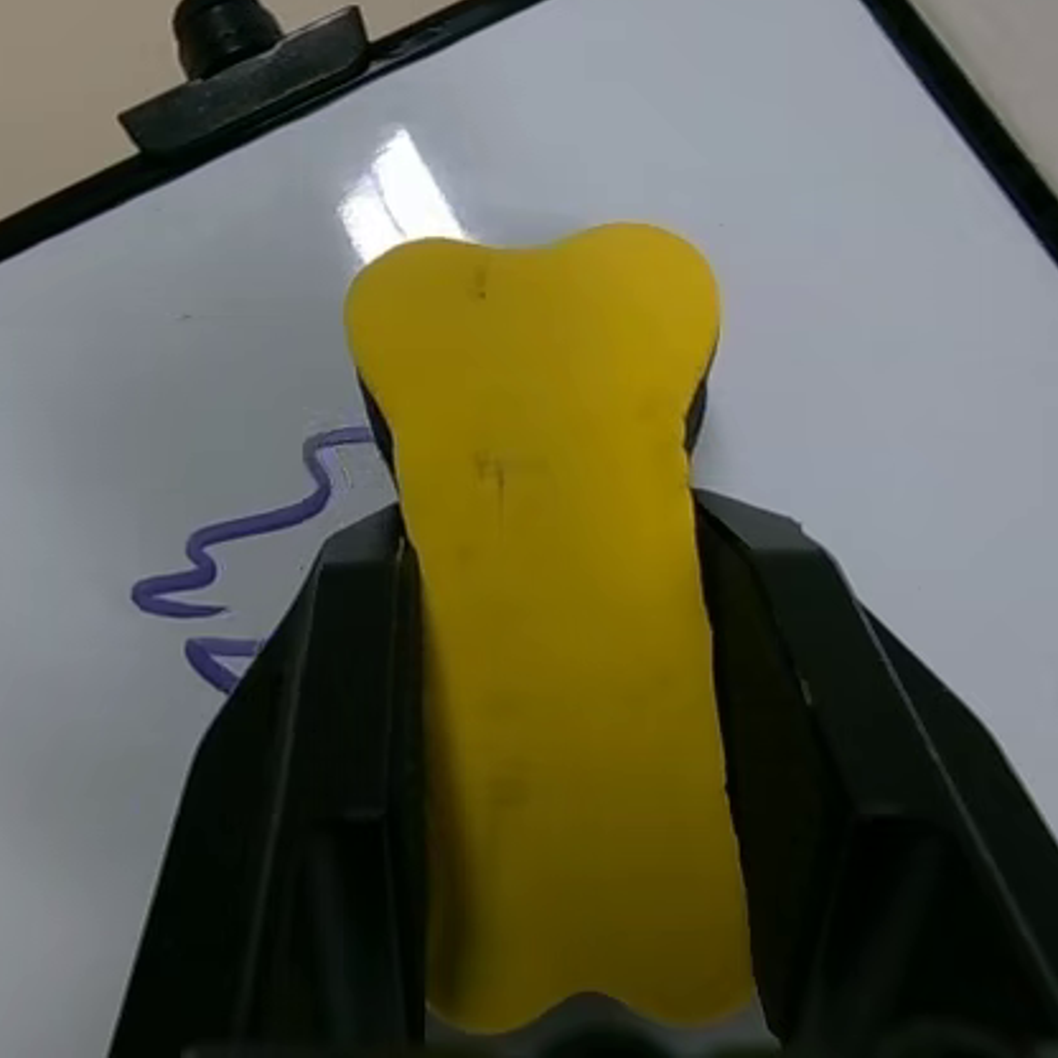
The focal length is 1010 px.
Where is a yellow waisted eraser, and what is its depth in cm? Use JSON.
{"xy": [530, 372], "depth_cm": 9.2}
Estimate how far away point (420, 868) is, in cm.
7.3
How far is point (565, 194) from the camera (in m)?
0.125
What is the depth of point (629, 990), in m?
0.076
